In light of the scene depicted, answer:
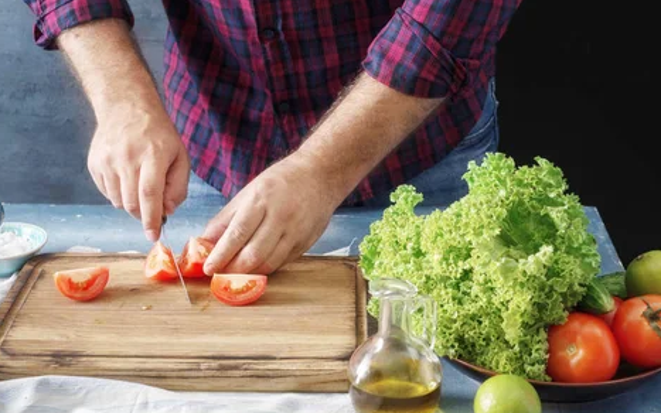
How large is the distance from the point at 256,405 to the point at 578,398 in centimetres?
42

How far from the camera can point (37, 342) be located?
1388mm

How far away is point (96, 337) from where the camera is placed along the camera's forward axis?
4.59ft

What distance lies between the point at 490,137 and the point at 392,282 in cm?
113

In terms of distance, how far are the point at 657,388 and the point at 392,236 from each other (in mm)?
432

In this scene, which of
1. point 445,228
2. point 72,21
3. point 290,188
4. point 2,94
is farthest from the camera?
point 2,94

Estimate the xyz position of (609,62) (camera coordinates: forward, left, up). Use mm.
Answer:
(2869, -834, 430)

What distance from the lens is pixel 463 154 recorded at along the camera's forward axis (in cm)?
215

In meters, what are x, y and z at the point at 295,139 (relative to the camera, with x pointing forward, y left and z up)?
(2.08, 0.08, 0.15)

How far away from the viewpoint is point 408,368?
1162 mm

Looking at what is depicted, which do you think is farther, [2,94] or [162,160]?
[2,94]

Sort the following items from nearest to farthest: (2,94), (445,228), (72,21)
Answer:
1. (445,228)
2. (72,21)
3. (2,94)

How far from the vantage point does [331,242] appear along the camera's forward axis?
1.84 metres

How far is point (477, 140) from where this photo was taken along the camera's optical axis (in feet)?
7.15

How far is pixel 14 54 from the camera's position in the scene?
322 cm

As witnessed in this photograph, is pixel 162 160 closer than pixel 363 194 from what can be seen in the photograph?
Yes

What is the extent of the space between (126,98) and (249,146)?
41 centimetres

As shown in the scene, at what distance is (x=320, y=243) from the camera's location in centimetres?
184

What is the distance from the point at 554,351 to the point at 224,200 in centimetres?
112

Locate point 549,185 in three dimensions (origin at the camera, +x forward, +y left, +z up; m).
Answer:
(1.36, -0.31, 0.03)

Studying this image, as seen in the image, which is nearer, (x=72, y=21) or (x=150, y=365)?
(x=150, y=365)

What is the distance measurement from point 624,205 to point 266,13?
1.52 metres

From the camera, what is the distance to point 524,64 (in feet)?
9.48
